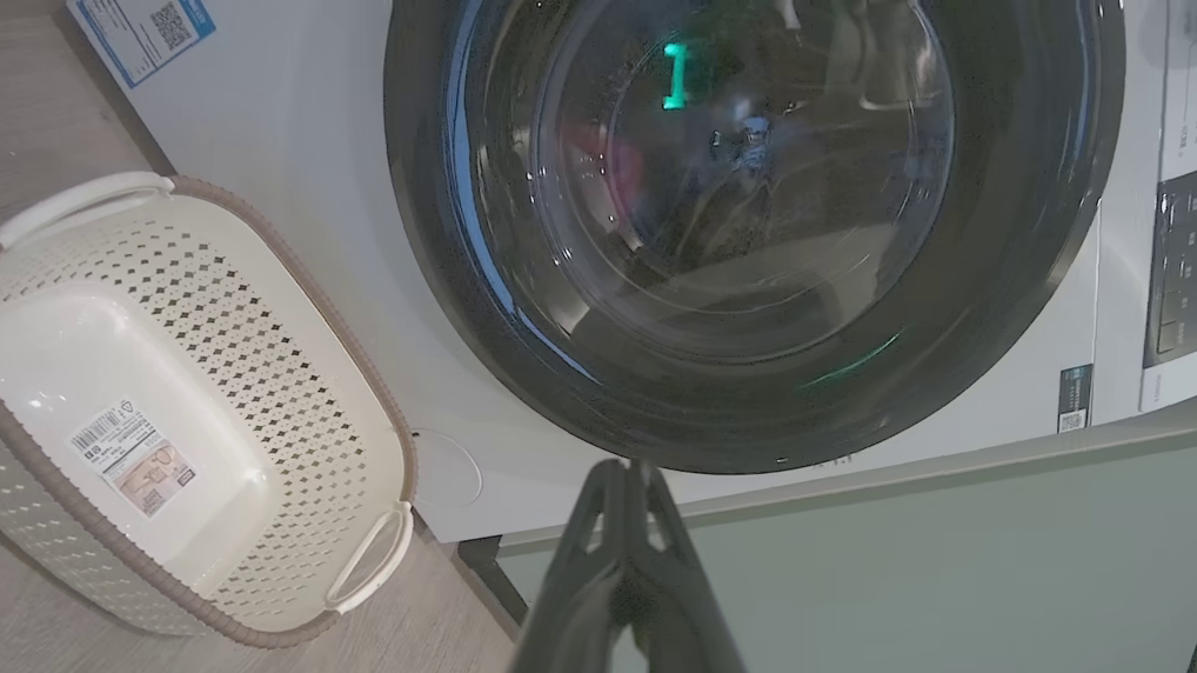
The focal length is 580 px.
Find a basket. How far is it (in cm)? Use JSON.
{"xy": [279, 354], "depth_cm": 49.3}
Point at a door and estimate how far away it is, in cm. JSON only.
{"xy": [1018, 295], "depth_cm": 40.3}
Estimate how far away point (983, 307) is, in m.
0.413
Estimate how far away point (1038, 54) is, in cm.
33.3
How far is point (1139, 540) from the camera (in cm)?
54.6
